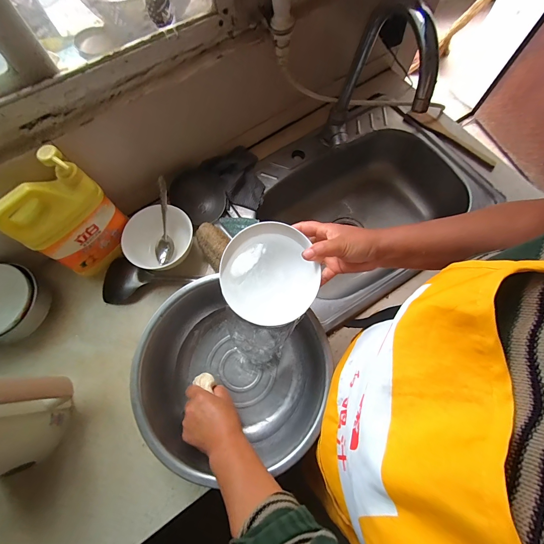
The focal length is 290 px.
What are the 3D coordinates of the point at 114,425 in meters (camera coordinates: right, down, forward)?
(-0.280, 0.274, 0.520)

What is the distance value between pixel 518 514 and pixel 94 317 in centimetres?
65.3

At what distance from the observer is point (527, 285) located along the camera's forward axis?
203 mm

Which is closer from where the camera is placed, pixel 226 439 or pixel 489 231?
pixel 489 231

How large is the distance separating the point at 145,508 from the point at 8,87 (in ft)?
2.17

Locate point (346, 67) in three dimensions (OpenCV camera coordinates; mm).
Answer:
(217, -597, 854)

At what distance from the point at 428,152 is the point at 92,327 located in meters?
0.84

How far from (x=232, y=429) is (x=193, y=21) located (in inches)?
23.80

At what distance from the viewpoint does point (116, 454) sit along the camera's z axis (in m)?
0.51

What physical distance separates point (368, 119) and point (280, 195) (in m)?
0.29

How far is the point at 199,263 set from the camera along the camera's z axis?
2.040 ft

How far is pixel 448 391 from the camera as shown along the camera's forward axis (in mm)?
202

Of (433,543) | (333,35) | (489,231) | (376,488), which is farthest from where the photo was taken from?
(333,35)

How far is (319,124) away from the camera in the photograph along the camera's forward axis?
2.398ft

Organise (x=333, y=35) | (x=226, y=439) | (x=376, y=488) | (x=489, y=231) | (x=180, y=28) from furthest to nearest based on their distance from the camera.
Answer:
(x=333, y=35) → (x=180, y=28) → (x=226, y=439) → (x=489, y=231) → (x=376, y=488)

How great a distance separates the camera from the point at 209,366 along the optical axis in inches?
21.39

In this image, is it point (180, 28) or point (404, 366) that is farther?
point (180, 28)

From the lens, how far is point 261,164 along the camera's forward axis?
0.70m

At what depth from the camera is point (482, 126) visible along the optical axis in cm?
160.9

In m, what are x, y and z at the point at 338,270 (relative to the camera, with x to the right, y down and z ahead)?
(0.098, -0.002, 0.432)

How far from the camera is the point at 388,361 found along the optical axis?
232 mm

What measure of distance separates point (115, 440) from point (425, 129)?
3.101 feet

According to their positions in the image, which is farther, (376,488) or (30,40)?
(30,40)
